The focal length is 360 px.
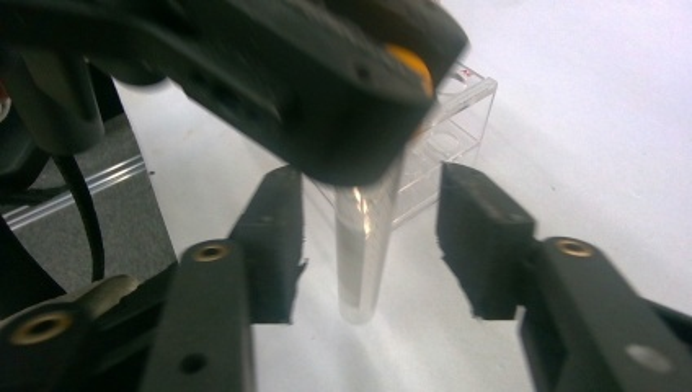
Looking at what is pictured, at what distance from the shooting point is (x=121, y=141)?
3.958 ft

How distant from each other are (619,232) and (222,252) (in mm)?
212

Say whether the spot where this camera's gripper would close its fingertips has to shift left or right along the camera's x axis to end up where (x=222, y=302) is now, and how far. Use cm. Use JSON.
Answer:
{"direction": "left", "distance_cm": 2.9}

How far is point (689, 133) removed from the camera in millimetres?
226

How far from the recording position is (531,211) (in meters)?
0.205

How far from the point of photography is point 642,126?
233 millimetres

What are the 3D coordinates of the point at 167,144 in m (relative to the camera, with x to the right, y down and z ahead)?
(-0.135, -0.039, 0.267)

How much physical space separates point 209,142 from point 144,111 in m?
0.077

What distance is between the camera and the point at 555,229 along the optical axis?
197 mm

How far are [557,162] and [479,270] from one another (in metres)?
0.178

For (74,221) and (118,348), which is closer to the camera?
(118,348)

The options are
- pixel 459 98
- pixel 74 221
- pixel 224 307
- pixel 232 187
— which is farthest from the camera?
pixel 74 221

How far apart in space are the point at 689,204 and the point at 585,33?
0.569 feet

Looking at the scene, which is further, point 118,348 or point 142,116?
point 142,116

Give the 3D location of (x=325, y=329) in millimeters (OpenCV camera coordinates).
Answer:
(-10, 67, 178)

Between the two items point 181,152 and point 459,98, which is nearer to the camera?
point 459,98

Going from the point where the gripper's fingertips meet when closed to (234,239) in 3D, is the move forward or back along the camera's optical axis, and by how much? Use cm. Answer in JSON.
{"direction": "back", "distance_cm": 3.6}

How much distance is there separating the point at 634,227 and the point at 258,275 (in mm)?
211

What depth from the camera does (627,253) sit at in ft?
0.606

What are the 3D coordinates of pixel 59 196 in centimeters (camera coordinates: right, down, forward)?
(-89.9, 0.3, 110.6)

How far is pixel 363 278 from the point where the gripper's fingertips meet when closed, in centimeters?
8.6

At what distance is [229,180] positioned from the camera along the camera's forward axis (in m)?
0.241

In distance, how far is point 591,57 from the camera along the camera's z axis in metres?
0.278

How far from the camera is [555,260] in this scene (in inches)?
2.64

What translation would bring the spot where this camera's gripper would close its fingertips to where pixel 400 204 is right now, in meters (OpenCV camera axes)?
(0.024, -0.001, 0.101)

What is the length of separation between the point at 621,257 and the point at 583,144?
3.16 inches

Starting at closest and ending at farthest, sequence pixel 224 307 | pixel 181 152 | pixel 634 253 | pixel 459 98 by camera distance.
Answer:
pixel 224 307, pixel 459 98, pixel 634 253, pixel 181 152
